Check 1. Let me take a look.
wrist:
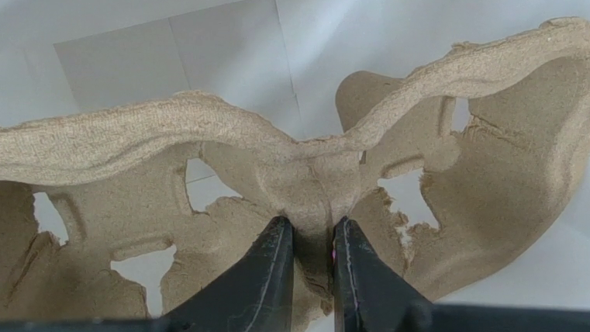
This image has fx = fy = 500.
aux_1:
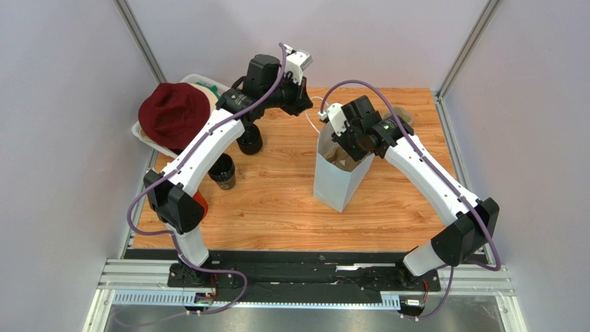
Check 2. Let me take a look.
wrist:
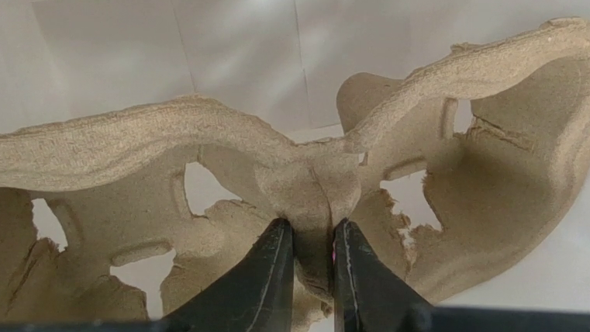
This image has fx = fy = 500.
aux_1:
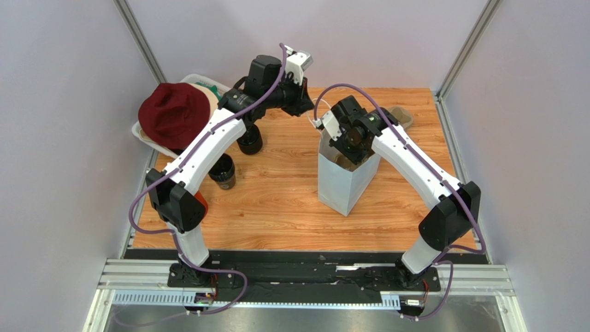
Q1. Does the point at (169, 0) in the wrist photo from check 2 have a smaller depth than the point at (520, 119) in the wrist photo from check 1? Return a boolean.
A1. false

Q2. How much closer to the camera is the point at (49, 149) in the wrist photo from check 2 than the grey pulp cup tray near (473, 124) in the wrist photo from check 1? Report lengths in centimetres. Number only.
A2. 8.0

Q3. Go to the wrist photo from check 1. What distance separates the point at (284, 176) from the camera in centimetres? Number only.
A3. 12.9

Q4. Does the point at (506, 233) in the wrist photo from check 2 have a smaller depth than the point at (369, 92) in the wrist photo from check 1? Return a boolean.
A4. false

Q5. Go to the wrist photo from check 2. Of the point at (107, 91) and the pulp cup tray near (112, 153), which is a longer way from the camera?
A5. point at (107, 91)

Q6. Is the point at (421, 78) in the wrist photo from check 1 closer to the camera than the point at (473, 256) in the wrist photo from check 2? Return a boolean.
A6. true

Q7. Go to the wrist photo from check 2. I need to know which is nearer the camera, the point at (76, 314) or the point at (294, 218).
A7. point at (294, 218)

